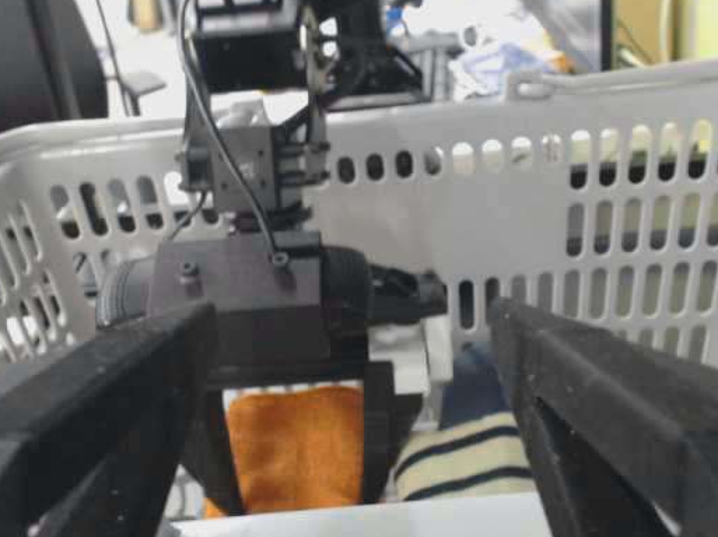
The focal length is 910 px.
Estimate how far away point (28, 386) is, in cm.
10.4
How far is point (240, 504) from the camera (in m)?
0.341
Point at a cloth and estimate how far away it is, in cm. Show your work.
Position in the image: (296, 442)
Edge pixels: (233, 454), (362, 444)
Span in the image = √((362 - 233)² + (454 - 444)²) = 129 px
Physical span ≈ 4.9 cm
Depth = focal length × physical span / span in the image = 910 × 4.9 / 129 = 34.6 cm
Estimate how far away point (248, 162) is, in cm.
31.8
